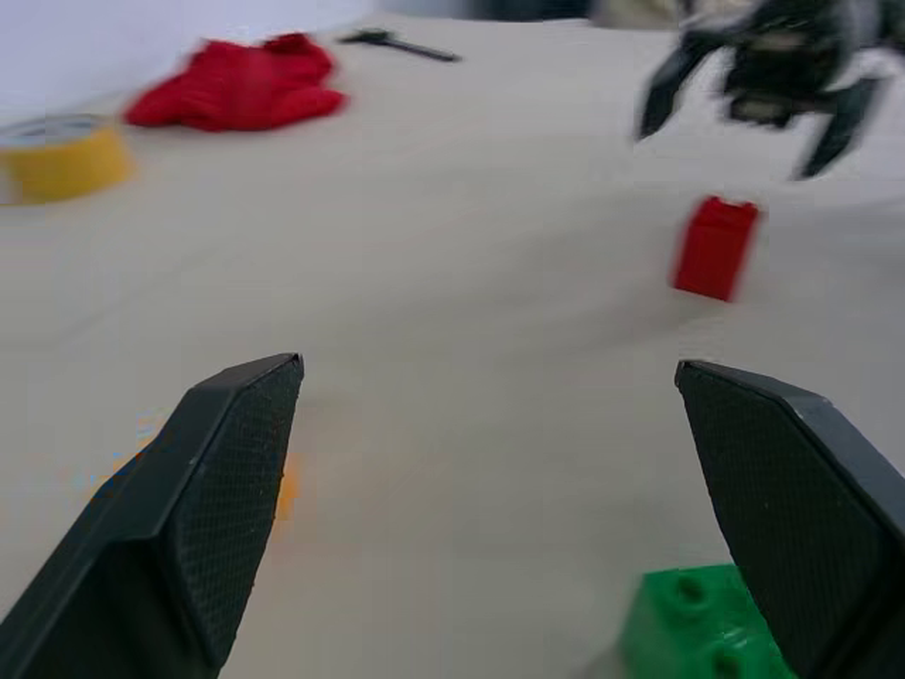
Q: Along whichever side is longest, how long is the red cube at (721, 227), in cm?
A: about 5 centimeters
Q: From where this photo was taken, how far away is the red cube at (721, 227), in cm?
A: about 27 centimeters
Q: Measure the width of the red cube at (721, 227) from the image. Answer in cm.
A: about 3 centimeters
